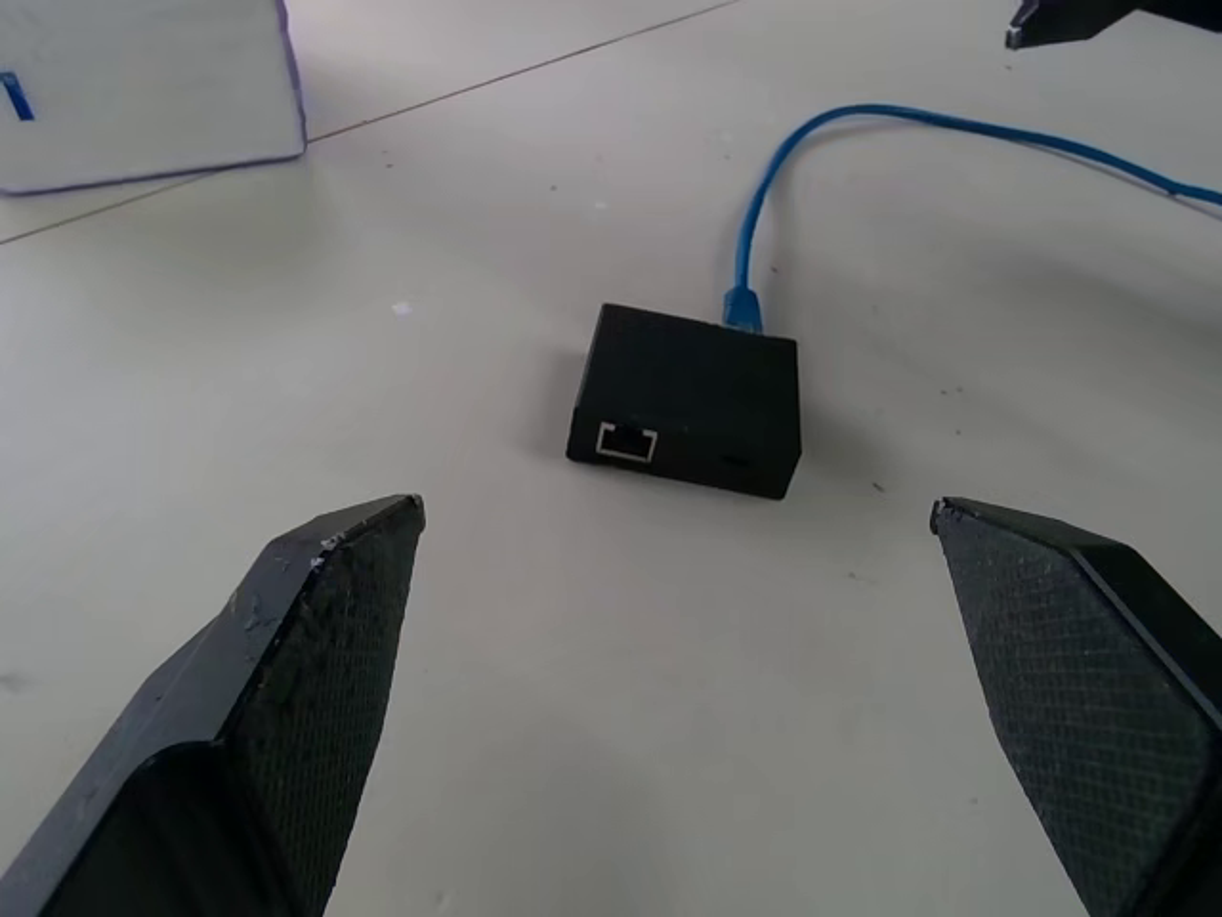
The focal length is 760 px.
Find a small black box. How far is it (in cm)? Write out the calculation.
Pixel: (684, 400)
Endpoints: (583, 380), (799, 421)
Size in pixels = sqrt((799 - 583)^2 + (421 - 380)^2) = 220 px
Physical size ≈ 5.2 cm
Depth = focal length * physical size / size in pixels = 760 * 5.2 / 220 = 18.0 cm
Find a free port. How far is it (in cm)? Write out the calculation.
Pixel: (621, 440)
Endpoints: (598, 437), (654, 448)
Size in pixels = sqrt((654 - 598)^2 + (448 - 437)^2) = 57 px
Physical size ≈ 1.4 cm
Depth = focal length * physical size / size in pixels = 760 * 1.4 / 57 = 18.7 cm
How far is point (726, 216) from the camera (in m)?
0.28
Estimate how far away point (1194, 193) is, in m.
0.33
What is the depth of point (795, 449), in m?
0.17
